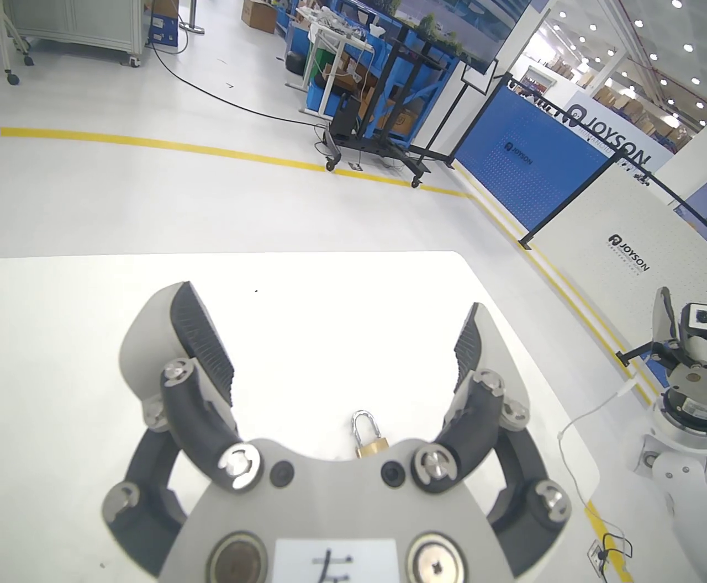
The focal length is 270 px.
Which is the more distant of the surface at (x=527, y=297) and the surface at (x=458, y=168)? -> surface at (x=458, y=168)
I need to know which is nearer the camera, the surface at (x=94, y=297) or the surface at (x=394, y=309). -> surface at (x=94, y=297)
Of the two, the surface at (x=586, y=248) and the surface at (x=249, y=136), which is closest to the camera? -> surface at (x=249, y=136)
